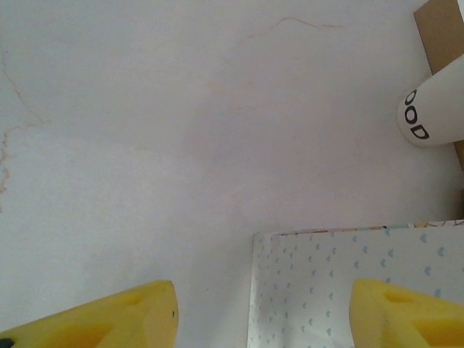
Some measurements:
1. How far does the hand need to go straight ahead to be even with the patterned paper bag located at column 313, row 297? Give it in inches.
About 3.0 in along the axis.
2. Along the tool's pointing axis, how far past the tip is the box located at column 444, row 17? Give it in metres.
0.375 m or so.
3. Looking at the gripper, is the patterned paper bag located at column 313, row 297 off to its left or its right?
Right, judging by the image.
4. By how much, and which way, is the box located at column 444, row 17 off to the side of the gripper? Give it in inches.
8.2 in to the right, approximately.
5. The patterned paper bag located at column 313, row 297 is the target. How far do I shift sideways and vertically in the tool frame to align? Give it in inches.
It's 1.1 in to the right and 3.1 in down.
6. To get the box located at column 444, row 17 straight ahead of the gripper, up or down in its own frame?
For pointing at the box located at column 444, row 17, the required vertical shift in the gripper's frame is up.
